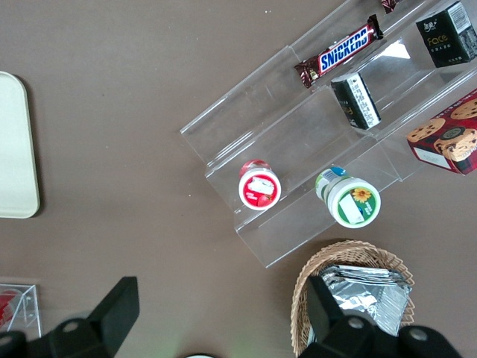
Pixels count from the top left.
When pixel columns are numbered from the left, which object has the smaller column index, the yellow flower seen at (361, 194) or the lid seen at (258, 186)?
the lid
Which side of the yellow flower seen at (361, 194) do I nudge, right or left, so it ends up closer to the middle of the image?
right
